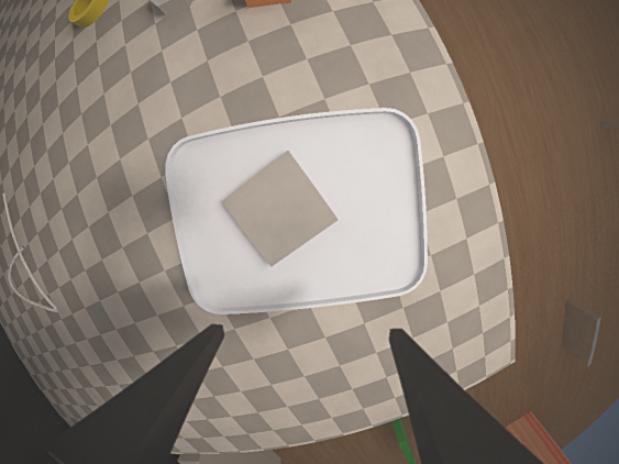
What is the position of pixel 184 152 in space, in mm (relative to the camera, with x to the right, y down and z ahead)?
(-98, -61, 188)

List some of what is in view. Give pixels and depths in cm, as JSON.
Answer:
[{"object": "tray", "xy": [349, 178], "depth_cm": 19.0}, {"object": "tile", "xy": [279, 209], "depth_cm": 18.7}]

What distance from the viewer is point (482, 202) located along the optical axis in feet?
0.632

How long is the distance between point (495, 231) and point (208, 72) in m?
0.273

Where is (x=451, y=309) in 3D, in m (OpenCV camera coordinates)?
(0.127, 0.070, 0.214)

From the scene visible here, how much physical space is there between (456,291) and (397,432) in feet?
4.352

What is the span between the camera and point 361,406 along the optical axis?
240 millimetres

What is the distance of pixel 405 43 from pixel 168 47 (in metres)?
0.196

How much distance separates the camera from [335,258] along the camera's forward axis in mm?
203

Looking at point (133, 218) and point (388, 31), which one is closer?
point (388, 31)

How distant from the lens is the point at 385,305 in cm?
21.3

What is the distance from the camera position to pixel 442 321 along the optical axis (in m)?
0.216

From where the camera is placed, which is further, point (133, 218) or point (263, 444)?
point (263, 444)

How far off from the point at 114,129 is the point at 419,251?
11.12 inches

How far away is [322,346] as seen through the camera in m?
0.223

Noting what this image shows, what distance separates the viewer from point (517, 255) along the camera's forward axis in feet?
3.628

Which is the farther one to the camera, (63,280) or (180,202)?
(63,280)

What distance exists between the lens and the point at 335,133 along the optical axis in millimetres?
183
